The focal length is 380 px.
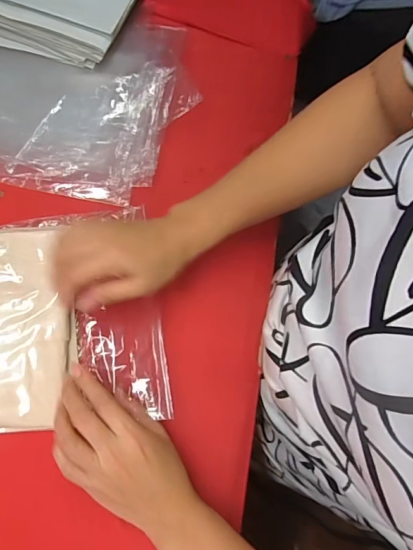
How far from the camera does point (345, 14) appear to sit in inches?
28.85

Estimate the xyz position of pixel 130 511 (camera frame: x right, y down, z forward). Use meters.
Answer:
(-0.067, 0.198, 0.305)

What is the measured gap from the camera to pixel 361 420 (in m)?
0.228

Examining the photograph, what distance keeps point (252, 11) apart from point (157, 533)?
23.98 inches

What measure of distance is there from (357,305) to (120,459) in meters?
0.210

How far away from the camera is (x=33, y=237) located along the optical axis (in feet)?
1.224

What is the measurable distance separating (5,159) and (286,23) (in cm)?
39.9

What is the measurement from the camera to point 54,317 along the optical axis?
350mm

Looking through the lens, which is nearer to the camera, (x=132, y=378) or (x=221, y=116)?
(x=132, y=378)

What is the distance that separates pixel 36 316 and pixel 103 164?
192 mm

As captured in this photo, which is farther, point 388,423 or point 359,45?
point 359,45

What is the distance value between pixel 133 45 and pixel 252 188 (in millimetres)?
273

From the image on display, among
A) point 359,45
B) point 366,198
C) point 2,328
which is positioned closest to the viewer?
point 366,198

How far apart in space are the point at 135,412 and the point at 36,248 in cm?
19.4

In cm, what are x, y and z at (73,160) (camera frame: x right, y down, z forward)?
(-15.8, -13.1, 41.7)

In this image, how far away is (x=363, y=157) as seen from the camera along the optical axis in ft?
1.134

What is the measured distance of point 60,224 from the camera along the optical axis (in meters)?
0.400

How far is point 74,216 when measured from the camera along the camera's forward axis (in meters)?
0.405

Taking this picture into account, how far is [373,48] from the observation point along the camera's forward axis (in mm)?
763

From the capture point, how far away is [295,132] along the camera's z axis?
0.360 meters

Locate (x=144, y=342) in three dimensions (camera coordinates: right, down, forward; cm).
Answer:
(-6.7, 6.8, 36.8)

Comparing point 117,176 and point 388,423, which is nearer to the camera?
point 388,423

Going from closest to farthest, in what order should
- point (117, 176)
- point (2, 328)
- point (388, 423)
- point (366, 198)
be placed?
1. point (388, 423)
2. point (366, 198)
3. point (2, 328)
4. point (117, 176)
